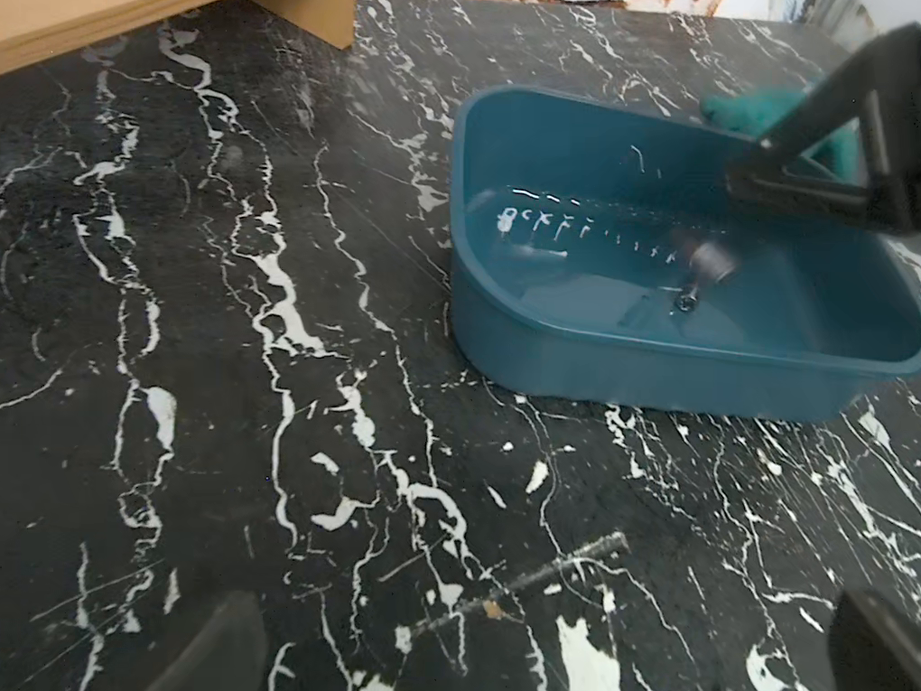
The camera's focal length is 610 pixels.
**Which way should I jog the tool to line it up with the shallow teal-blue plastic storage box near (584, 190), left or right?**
Right

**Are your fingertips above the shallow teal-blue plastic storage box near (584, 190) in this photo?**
No

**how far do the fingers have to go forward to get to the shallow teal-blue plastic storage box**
Approx. 297 mm

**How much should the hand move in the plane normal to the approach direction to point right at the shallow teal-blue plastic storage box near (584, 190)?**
21 mm right and 36 mm down

